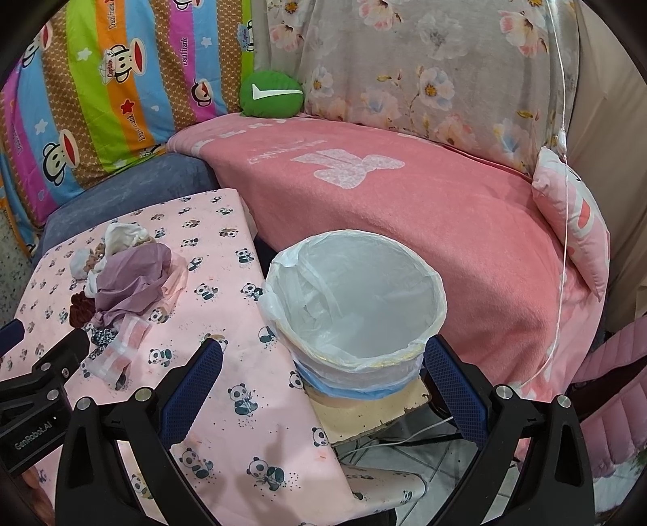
How far off is the spot at pixel 334,135 from whoever took this picture? Report lengths in cm. Digits only. -> 80.7
How far off is the spot at pixel 365,394 from whoever took this picture? Report lengths in cm. Digits only. -> 26.3
How far off is the spot at pixel 220,278 from whoever took this picture? Report lengths in cm. Digits only. -> 34.3
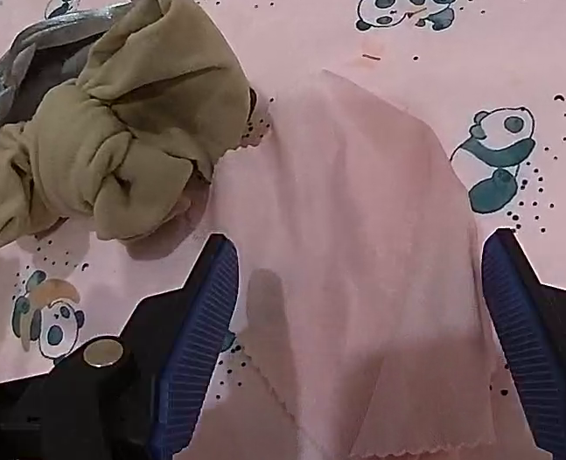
How far off is the spot at pixel 96,388 from whoever took this picture? Report lengths in cm. Digits only. -> 7.7
How far off is the spot at pixel 359,345 from whoever took this picture? Report lengths in cm. Digits only. -> 12.9
How far off is the spot at pixel 299,152 from whoever took this picture? Report lengths in cm. Digits only. -> 15.3
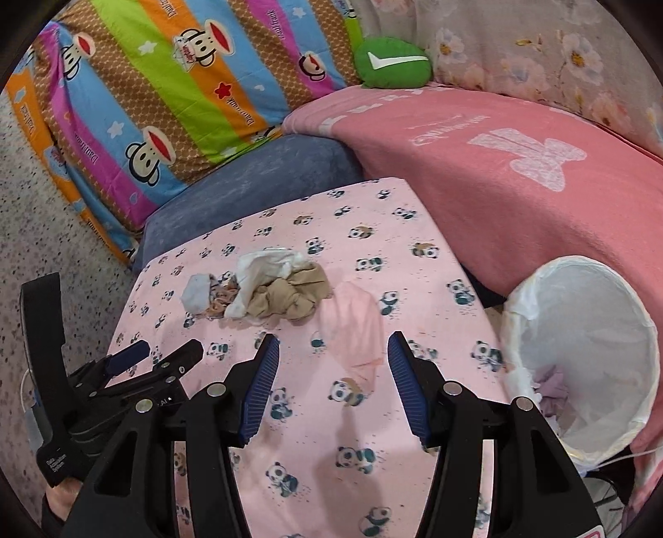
How far off is the spot at pixel 218,424 from whoever took this picture? Report lengths in cm. Digits only. -> 6.4
How far off is the spot at pixel 404,313 from whoever took this picture? Report lengths in cm. Digits only. -> 26.6
How far off is the spot at pixel 198,220 from whoever took this picture? Report lengths in cm. Digits only. -> 60.4
